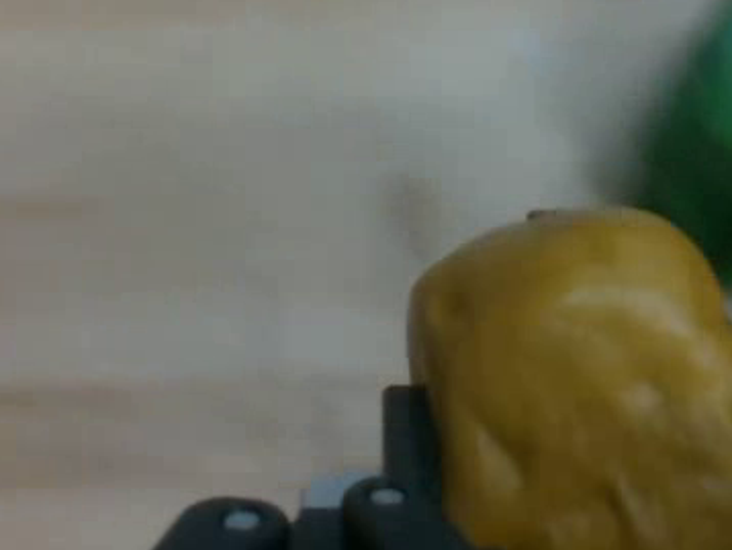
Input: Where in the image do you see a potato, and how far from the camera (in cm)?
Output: (600, 418), 15 cm
